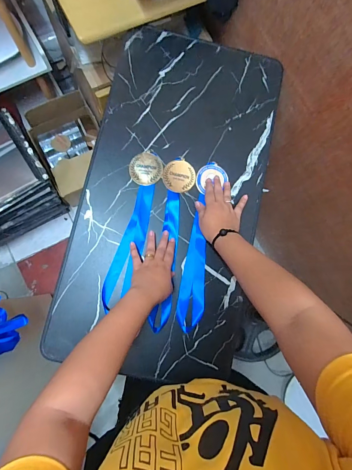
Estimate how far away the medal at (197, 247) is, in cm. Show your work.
Edges: (215, 163), (183, 331)
Physical size ≈ 38.0 cm
Apparent size = sqrt((215 - 183)^2 + (331 - 163)^2) = 171 px
Focal length ≈ 280 px
Distance from the camera = focal length * physical size / apparent size = 280 * 38.0 / 171 = 62.2 cm
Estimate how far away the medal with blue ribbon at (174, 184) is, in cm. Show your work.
Edges: (180, 158), (163, 326)
Physical size ≈ 37.1 cm
Apparent size = sqrt((180 - 163)^2 + (326 - 158)^2) = 169 px
Distance from the camera = focal length * physical size / apparent size = 280 * 37.1 / 169 = 61.5 cm
